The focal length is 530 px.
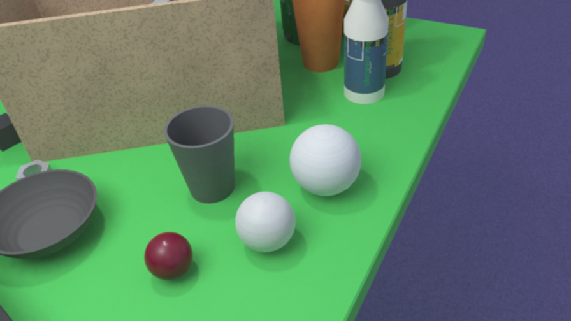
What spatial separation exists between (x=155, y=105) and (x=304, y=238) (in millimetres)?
232

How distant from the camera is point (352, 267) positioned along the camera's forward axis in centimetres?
47.9

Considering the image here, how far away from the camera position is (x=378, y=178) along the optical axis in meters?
0.564

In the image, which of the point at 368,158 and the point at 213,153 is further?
the point at 368,158

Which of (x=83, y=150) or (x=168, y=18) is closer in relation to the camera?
(x=168, y=18)

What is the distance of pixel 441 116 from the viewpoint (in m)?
0.637

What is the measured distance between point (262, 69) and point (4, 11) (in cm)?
29.5

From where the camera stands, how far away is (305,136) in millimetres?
519

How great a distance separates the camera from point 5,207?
0.539 meters

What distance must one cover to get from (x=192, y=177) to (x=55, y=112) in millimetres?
186

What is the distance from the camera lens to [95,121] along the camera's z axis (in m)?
0.602

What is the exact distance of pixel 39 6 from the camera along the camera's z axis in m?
0.701

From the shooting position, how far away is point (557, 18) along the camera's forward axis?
209.7cm

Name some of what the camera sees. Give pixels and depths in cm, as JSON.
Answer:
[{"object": "ball", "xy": [265, 221], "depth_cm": 46.3}, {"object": "cup", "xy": [206, 160], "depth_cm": 50.5}]

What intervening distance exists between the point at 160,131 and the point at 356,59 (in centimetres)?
24.6

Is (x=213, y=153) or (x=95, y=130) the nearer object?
(x=213, y=153)

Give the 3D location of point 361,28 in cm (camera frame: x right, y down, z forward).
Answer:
(8.6, -14.9, 60.2)

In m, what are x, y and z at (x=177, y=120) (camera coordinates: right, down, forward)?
(-0.108, -0.041, 0.534)
